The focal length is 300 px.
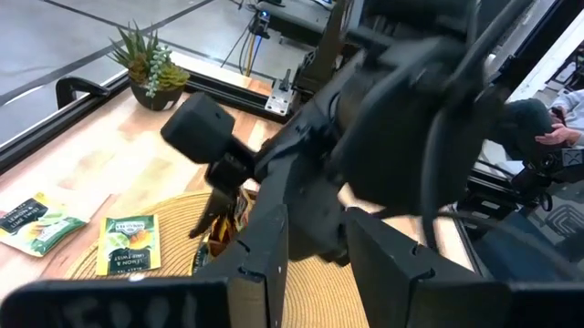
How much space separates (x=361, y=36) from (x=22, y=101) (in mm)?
2200

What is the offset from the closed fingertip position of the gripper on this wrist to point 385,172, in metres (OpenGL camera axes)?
(0.031, 0.016, -0.025)

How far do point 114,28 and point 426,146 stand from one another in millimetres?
3284

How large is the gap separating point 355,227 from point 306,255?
9.4 cm

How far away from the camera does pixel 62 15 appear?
253.0 centimetres

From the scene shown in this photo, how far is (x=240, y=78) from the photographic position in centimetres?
78.8

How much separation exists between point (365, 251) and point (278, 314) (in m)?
0.03

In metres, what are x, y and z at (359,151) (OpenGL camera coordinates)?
(0.029, 0.007, -0.130)

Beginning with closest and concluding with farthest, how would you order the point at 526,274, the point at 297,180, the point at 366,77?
1. the point at 366,77
2. the point at 297,180
3. the point at 526,274

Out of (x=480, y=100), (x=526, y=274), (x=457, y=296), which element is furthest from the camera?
(x=526, y=274)

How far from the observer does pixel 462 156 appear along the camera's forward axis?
13.2cm

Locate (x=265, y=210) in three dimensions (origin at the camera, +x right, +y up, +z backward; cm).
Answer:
(-1.6, -2.5, -16.7)

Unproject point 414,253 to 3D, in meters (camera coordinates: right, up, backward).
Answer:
(0.028, -0.021, -0.070)

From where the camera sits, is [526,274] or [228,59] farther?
[228,59]

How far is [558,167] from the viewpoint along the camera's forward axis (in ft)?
2.23

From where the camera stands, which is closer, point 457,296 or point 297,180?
point 457,296

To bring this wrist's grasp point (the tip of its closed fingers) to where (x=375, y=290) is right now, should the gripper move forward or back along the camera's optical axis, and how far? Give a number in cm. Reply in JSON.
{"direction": "back", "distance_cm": 3.1}

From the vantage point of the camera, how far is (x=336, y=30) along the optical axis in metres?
0.49

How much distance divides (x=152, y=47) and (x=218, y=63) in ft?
7.84

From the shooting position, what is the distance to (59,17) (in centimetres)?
250.5

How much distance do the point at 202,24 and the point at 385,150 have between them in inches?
149.73

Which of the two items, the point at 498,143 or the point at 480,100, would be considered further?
the point at 498,143

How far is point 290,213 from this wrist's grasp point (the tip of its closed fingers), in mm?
56

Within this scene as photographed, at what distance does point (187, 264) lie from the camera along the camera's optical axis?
1.194 feet

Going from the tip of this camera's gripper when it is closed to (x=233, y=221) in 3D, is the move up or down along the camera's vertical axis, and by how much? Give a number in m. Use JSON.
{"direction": "down", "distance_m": 0.045}

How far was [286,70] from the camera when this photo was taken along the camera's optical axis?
9.973 feet

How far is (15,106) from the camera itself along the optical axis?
1.61 meters
